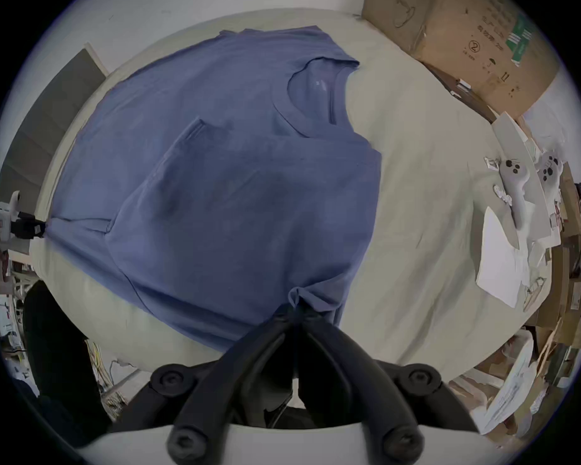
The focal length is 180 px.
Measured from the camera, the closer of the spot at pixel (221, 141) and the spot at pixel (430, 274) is the spot at pixel (430, 274).
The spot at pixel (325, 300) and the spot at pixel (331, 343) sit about 40 millimetres from each other.
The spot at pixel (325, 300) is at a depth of 104 millimetres.
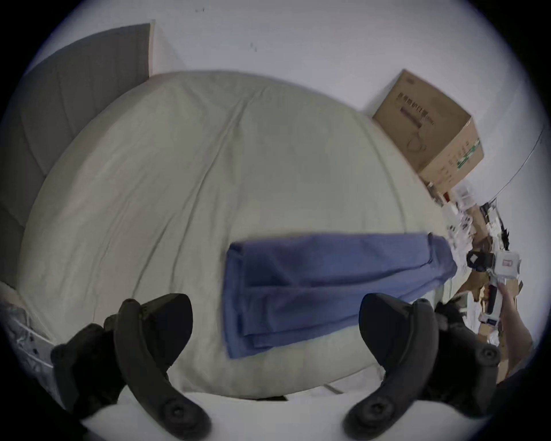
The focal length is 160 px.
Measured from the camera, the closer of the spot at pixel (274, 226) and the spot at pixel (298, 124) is the spot at pixel (274, 226).
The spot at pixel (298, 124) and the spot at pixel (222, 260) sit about 421 millimetres from each other.
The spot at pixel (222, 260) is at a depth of 189 millimetres.
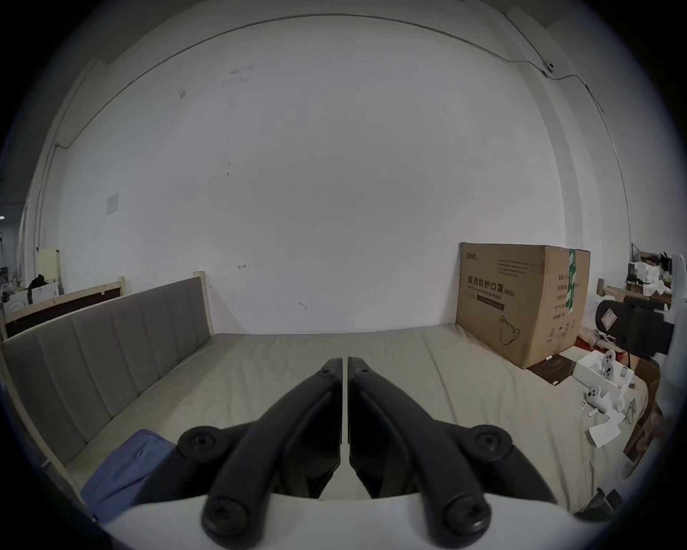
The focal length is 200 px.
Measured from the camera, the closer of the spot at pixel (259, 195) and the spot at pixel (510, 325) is the spot at pixel (510, 325).
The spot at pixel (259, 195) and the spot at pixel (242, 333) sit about 801 millimetres from each other.
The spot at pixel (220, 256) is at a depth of 1018 millimetres.
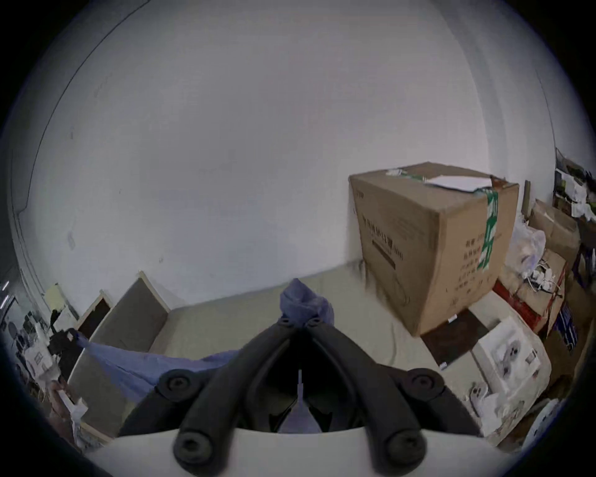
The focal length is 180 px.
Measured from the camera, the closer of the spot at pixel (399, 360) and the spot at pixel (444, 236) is the spot at pixel (444, 236).
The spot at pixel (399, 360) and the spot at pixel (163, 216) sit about 1324 millimetres from each other.
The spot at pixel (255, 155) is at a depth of 767 millimetres.
